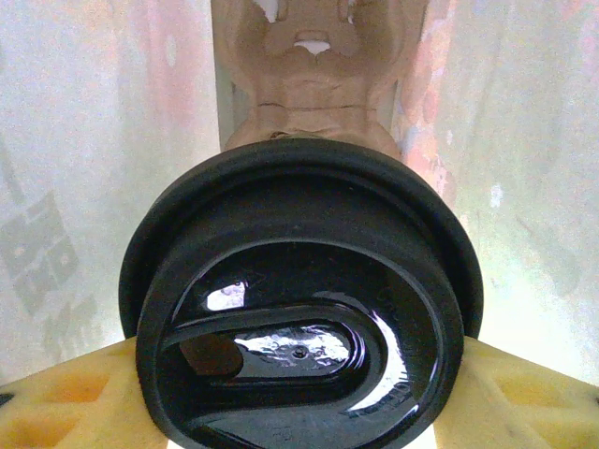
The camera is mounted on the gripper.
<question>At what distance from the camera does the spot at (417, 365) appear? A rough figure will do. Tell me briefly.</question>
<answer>Relative to the camera, the spot at (417, 365) sits at a depth of 8 cm.</answer>
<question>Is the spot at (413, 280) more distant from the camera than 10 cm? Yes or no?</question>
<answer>No</answer>
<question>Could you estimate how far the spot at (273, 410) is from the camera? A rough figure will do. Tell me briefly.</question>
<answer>The distance between the lens and the spot at (273, 410) is 8 cm.</answer>
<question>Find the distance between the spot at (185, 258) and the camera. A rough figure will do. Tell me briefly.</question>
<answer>The range from the camera to the spot at (185, 258) is 7 cm.</answer>
